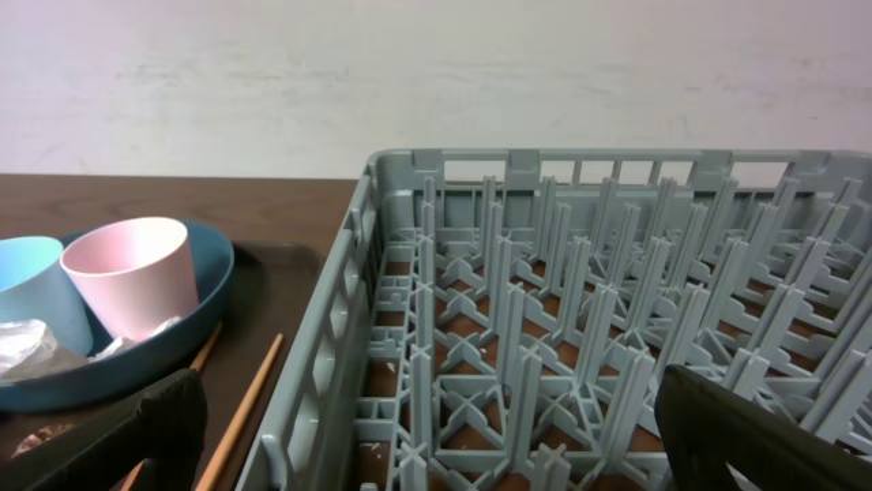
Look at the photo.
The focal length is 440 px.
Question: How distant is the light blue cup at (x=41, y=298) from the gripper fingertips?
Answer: 30.5 centimeters

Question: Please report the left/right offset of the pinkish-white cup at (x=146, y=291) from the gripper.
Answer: left 18.8 centimeters

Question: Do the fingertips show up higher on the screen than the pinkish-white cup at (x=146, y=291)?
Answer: no

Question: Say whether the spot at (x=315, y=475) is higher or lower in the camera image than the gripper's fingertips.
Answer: lower

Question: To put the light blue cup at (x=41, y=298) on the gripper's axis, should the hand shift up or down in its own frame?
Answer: down

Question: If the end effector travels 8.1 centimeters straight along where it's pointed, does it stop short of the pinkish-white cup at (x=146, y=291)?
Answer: yes

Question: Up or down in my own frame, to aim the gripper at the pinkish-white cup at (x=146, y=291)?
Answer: down

